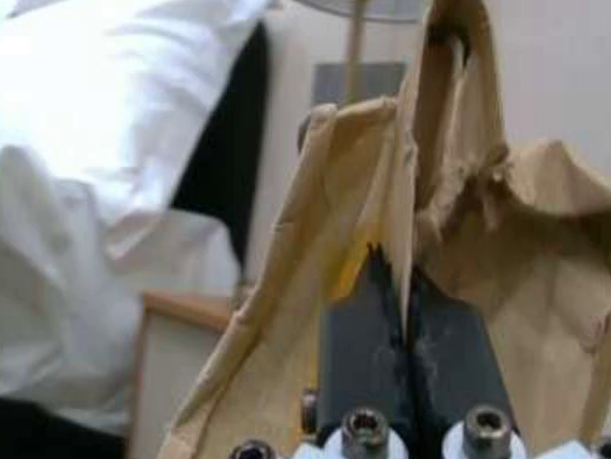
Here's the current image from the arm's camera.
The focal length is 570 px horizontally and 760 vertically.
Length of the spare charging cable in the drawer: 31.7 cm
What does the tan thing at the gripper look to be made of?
It looks like brown kraft paper.
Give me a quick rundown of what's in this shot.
A dark two-jaw gripper is at a brown paper bag with a looped handle, with rumpled white fabric and a wood-edged piece of furniture off to the left.
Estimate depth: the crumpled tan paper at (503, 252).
That's 16.2 cm.
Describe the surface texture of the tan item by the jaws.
It's creased and wrinkled, with visible fold lines.
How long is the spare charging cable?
31.7 cm
